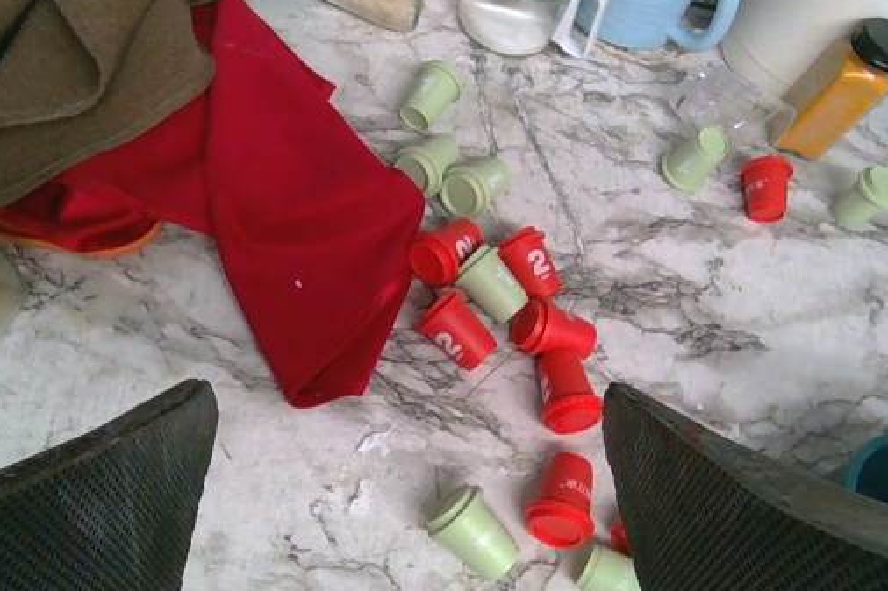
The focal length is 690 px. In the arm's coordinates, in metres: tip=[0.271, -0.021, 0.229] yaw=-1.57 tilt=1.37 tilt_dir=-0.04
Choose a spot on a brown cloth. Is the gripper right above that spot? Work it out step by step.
Brown cloth: at (72, 51)
Spot straight below the gripper: (312, 554)
Offset right in the image: about -0.163 m
Offset up in the image: about 0.269 m
Image right, in the arm's axes = (cos(yaw), sin(yaw)) = (cos(-1.57), sin(-1.57)) = (0.001, -1.000)
Image up, in the arm's axes = (-sin(yaw), cos(yaw)) = (1.000, 0.001)
Move = offset right * image right + offset up * image up = -0.163 * (0.001, -1.000) + 0.269 * (1.000, 0.001) = (0.269, 0.163) m
Goal = tip + move = (0.271, -0.021) + (0.269, 0.163) = (0.540, 0.142) m
Length of the move = sqrt(0.269^2 + 0.163^2) = 0.315 m
Lined up (within 0.02 m)? 0.315 >= 0.02, so no
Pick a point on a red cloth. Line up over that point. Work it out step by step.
Red cloth: at (257, 165)
Spot straight below the gripper: (312, 554)
Offset right in the image: about -0.051 m
Offset up in the image: about 0.215 m
Image right, in the arm's axes = (cos(yaw), sin(yaw)) = (cos(-1.57), sin(-1.57)) = (0.001, -1.000)
Image up, in the arm's axes = (-sin(yaw), cos(yaw)) = (1.000, 0.001)
Move = offset right * image right + offset up * image up = -0.051 * (0.001, -1.000) + 0.215 * (1.000, 0.001) = (0.215, 0.051) m
Goal = tip + move = (0.271, -0.021) + (0.215, 0.051) = (0.486, 0.030) m
Length of the move = sqrt(0.215^2 + 0.051^2) = 0.221 m
Lined up to begin with (within 0.02 m)? 0.221 >= 0.02, so no
